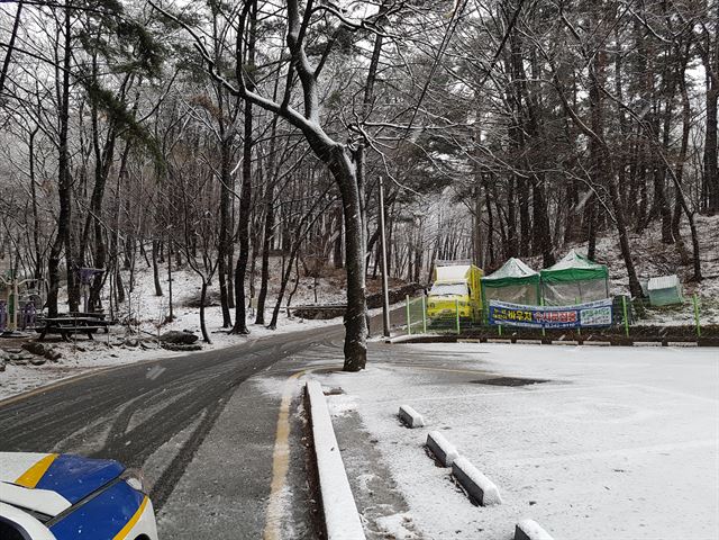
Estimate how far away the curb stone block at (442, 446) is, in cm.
382.4
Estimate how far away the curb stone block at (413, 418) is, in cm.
489.8
